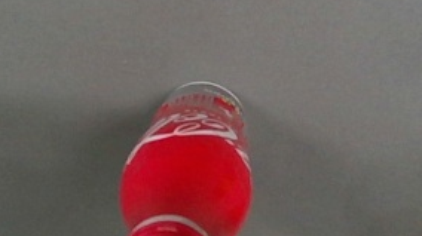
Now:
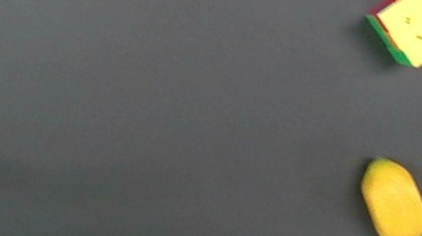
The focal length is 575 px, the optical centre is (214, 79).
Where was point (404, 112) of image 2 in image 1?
out of view
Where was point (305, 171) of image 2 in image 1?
[361, 206]
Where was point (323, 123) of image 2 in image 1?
[407, 135]
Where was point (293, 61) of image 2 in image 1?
[381, 23]
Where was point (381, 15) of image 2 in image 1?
out of view
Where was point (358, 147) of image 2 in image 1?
out of view
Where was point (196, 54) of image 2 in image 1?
out of view
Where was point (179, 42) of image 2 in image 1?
out of view
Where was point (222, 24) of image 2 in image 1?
out of view
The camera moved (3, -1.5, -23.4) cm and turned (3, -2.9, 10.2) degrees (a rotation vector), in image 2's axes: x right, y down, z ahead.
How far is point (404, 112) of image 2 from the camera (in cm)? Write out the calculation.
Match in image 1: out of view, so can't triangulate
Depth ≈ 55.9 cm
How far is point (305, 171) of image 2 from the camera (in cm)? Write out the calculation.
Match in image 1: (361, 206)
Lens distortion: small
With the camera's turn undone = (361, 206) rotated by (-3, 2.9, -10.2) degrees = (418, 208)
Disparity in x = 418 - 305 = 113 px
Pixels from centre = 418 - 214 = 204 px
Depth = (focal length · move right - pixels from centre · move ahead) / disparity = (575 · 3 - 204 · (-23.4)) / 113 = (1725 - (-4773.6)) / 113 = 6498.6 / 113 = 57.5 cm
